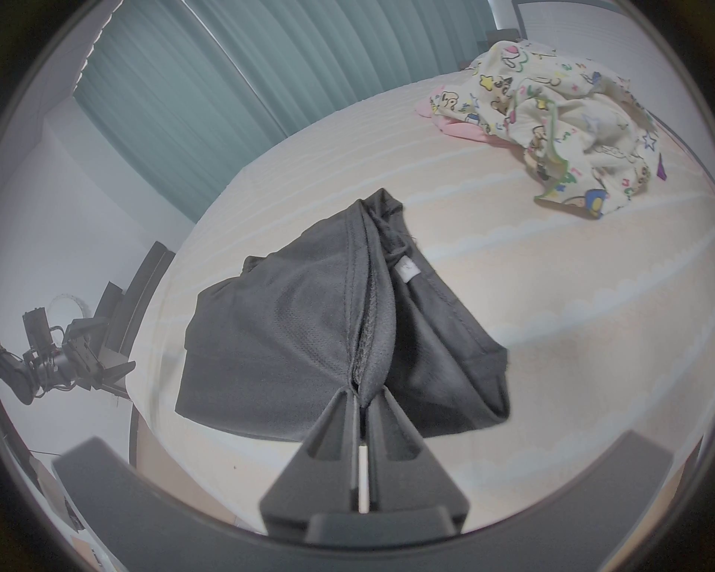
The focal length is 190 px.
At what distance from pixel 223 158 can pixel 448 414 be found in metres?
2.076

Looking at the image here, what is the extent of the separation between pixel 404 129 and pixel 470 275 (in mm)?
348

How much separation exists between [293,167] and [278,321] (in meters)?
0.483

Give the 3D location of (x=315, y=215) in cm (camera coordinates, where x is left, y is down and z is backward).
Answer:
(5.9, -10.0, -25.7)

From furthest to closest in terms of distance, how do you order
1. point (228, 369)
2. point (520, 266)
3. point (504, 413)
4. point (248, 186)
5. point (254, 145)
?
point (254, 145) > point (248, 186) > point (228, 369) > point (520, 266) > point (504, 413)

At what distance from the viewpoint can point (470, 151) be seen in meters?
0.198

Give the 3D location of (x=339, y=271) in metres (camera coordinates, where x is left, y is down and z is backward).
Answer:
(0.013, -0.010, -0.134)

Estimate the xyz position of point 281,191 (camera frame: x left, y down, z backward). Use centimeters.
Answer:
(16.6, -20.8, -37.9)

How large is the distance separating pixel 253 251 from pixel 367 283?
0.830 ft

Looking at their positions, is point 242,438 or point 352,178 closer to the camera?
point 242,438

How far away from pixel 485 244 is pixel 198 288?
0.471 meters

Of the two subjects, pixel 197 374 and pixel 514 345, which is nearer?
pixel 514 345

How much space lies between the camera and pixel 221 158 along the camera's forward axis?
1.274 m

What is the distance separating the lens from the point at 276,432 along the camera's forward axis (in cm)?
10.7

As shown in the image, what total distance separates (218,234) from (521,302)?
0.614m

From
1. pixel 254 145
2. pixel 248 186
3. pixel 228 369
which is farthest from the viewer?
pixel 254 145

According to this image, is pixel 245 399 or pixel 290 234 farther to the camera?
pixel 290 234

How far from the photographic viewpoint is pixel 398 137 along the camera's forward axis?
29.3 cm

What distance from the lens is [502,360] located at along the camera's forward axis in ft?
0.302

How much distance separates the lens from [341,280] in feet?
0.423

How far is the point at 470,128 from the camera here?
20.1 cm

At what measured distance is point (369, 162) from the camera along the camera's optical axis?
0.913 feet

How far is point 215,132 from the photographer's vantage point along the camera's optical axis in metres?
1.073
